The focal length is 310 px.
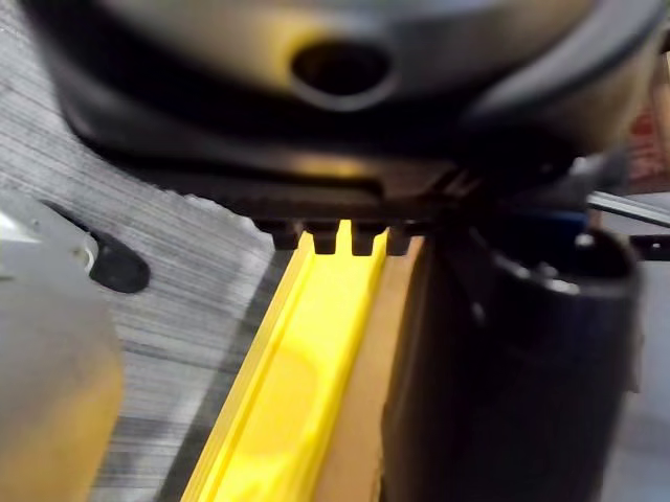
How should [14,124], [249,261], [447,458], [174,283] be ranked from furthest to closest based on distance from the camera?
1. [249,261]
2. [174,283]
3. [14,124]
4. [447,458]

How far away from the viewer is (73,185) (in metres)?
0.49

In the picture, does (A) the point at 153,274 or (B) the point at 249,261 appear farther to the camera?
(B) the point at 249,261

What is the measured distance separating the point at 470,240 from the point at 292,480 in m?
0.65

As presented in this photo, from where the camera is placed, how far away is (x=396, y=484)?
0.246 feet

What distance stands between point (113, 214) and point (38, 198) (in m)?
0.10

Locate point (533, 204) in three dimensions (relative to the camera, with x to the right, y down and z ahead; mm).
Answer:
(36, -13, 62)

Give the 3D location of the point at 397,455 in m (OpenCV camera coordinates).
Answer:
(0.011, 0.044, 0.074)

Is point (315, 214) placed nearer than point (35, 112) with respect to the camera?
Yes

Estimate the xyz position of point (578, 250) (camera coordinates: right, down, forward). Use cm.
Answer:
(4.7, -0.4, 6.4)

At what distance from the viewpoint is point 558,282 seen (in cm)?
5.3

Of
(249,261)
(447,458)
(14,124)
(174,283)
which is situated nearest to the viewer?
(447,458)

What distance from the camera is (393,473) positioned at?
76 millimetres

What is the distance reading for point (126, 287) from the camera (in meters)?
0.55

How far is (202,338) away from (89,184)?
34.1cm

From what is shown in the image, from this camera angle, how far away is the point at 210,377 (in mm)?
682

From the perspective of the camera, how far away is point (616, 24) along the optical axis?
41 millimetres

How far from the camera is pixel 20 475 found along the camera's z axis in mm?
98

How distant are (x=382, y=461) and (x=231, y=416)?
0.49 m

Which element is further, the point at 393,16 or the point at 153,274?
the point at 153,274

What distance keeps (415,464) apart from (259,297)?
0.71 m

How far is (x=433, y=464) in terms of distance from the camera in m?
0.06

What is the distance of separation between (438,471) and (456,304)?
3.4 cm
